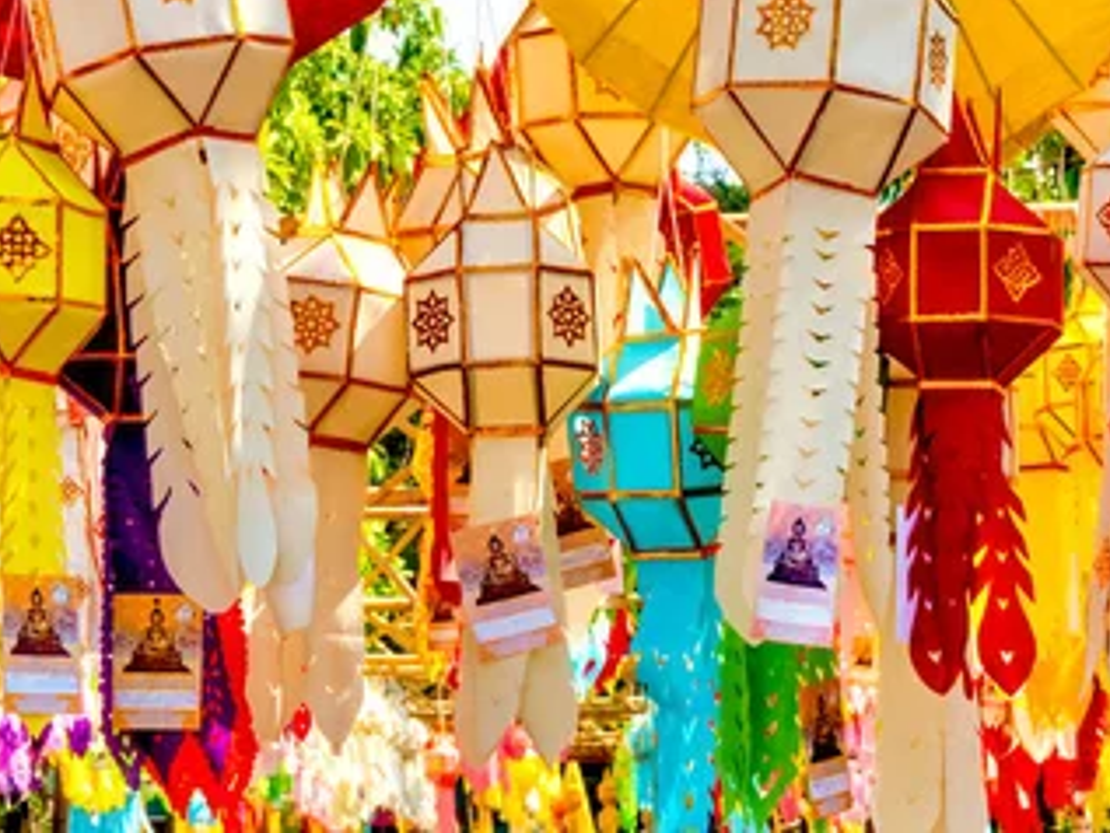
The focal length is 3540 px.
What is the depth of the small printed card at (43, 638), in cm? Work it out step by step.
Opposite edges: (43, 577), (42, 718)
Physical span ≈ 16.7 cm
Apparent span = √((43 - 42)² + (718 - 577)²) = 141 px
Depth = focal length · physical span / apparent span = 3540 · 16.7 / 141 = 419.3 cm
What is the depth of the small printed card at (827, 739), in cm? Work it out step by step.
Opposite edges: (823, 680), (830, 817)
Physical span ≈ 18.4 cm
Apparent span = √((830 - 823)² + (817 - 680)²) = 137 px
Depth = focal length · physical span / apparent span = 3540 · 18.4 / 137 = 475.4 cm
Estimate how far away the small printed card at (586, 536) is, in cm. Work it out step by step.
Opposite edges: (568, 460), (583, 588)
Physical span ≈ 17.3 cm
Apparent span = √((583 - 568)² + (588 - 460)²) = 129 px
Depth = focal length · physical span / apparent span = 3540 · 17.3 / 129 = 474.7 cm
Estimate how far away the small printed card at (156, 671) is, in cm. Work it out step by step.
Opposite edges: (156, 592), (156, 732)
Physical span ≈ 17.4 cm
Apparent span = 732 - 592 = 140 px
Depth = focal length · physical span / apparent span = 3540 · 17.4 / 140 = 440.0 cm
